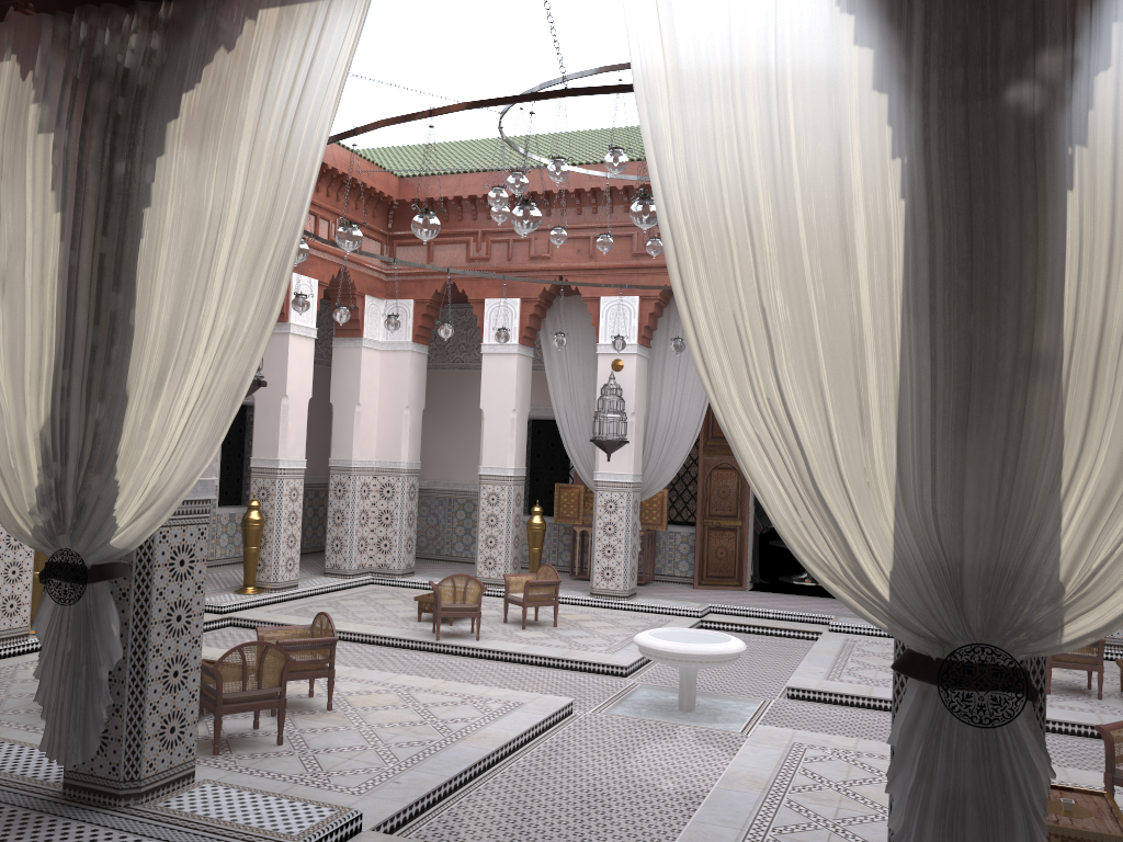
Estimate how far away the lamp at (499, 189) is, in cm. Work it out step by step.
Endpoints: (502, 138), (505, 221)
True size ≈ 33.2 cm
Size in pixels = sqrt((505 - 502)^2 + (221 - 138)^2) = 83 px
Focal length ≈ 970 px
Depth = focal length * true size / size in pixels = 970 * 33.2 / 83 = 388.0 cm
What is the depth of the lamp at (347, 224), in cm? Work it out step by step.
Endpoints: (355, 145), (336, 244)
True size ≈ 29.1 cm
Size in pixels = sqrt((355 - 336)^2 + (244 - 145)^2) = 101 px
Depth = focal length * true size / size in pixels = 970 * 29.1 / 101 = 279.5 cm
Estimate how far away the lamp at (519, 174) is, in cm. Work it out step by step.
Endpoints: (529, 113), (523, 194)
True size ≈ 29.0 cm
Size in pixels = sqrt((529 - 523)^2 + (194 - 113)^2) = 81 px
Depth = focal length * true size / size in pixels = 970 * 29.0 / 81 = 347.3 cm
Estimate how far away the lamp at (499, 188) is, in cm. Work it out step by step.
Endpoints: (498, 125), (498, 223)
True size ≈ 37.0 cm
Size in pixels = 223 - 125 = 98 px
Depth = focal length * true size / size in pixels = 970 * 37.0 / 98 = 366.2 cm
